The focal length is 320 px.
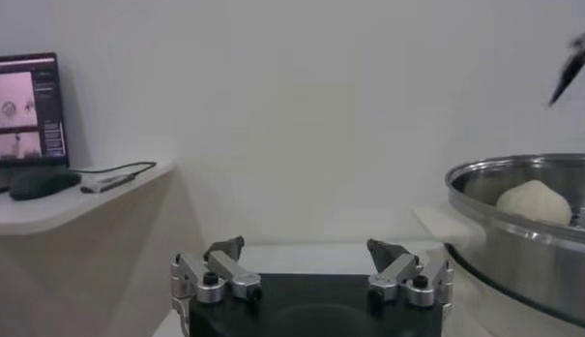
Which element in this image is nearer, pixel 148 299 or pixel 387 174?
pixel 387 174

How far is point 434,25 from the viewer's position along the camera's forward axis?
2.022ft

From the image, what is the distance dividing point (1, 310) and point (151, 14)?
0.89m

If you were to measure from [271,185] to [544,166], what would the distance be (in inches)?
19.07

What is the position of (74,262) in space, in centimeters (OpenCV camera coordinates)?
(-55.9, 24.2, 81.3)

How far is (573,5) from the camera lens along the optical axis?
0.58 meters

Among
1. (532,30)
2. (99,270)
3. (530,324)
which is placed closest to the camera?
(530,324)

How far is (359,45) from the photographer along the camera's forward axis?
63.7cm

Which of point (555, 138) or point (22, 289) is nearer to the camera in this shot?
point (555, 138)

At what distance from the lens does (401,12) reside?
0.62 meters

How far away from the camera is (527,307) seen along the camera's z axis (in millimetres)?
254

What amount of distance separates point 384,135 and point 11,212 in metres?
0.64

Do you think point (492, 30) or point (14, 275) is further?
point (14, 275)

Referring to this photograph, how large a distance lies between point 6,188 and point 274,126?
0.49m

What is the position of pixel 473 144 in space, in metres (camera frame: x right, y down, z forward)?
(0.372, -0.049, 0.648)

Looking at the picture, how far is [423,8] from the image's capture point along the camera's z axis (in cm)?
61.3

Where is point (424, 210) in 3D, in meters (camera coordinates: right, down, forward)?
(0.146, 0.046, 0.350)

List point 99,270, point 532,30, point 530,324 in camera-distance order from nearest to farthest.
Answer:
point 530,324
point 532,30
point 99,270

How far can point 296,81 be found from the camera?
66.3cm

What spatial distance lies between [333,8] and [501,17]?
1.061ft

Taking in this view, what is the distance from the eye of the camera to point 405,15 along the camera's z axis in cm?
61.8

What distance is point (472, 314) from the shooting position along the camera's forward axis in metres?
0.32

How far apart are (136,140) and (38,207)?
0.983 feet
